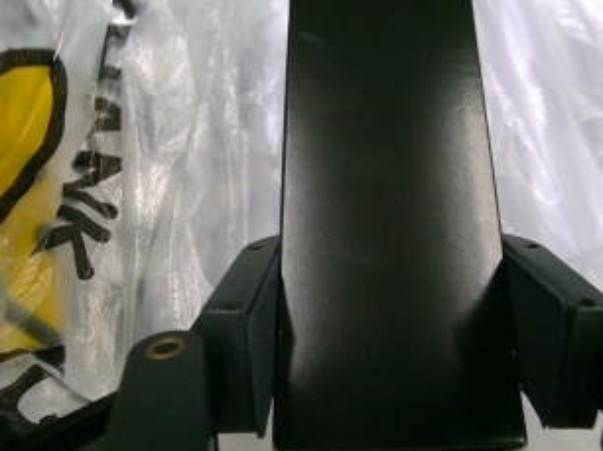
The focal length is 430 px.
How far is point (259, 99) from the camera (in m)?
0.198
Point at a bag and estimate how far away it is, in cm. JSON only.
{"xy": [56, 178], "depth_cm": 15.1}
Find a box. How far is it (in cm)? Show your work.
Pixel: (385, 227)
Edges: (280, 228), (499, 228)
Span in pixels = 499 − 280 = 219 px
Actual span ≈ 4.7 cm
Depth = focal length × actual span / span in pixels = 430 × 4.7 / 219 = 9.2 cm
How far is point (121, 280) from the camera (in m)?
0.155
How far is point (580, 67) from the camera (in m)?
0.208
